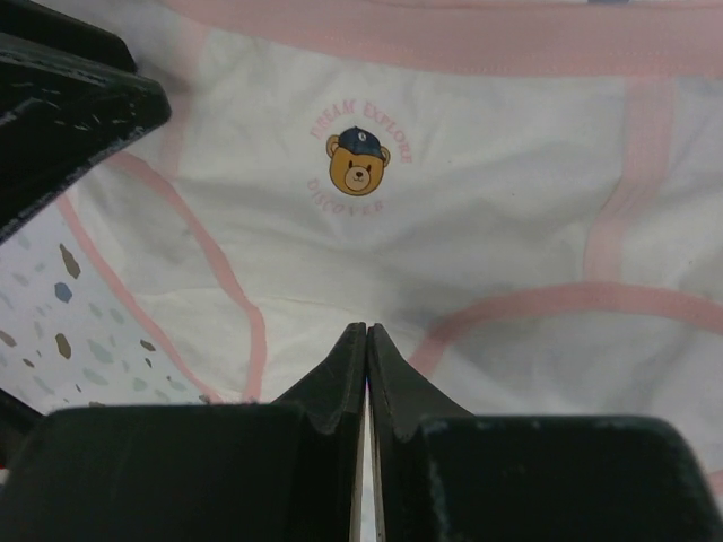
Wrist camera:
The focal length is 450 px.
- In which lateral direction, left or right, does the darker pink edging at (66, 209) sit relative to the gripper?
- Left.
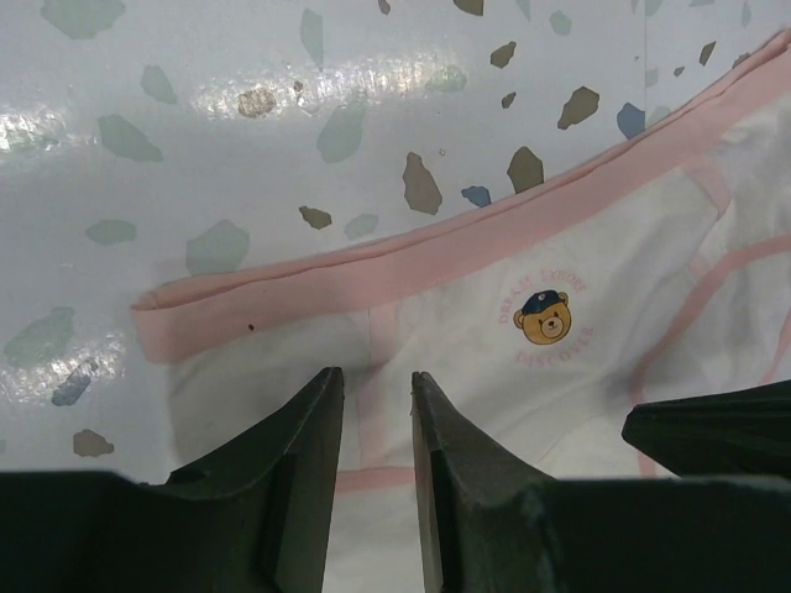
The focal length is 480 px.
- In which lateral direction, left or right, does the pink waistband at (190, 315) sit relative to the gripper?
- Left.
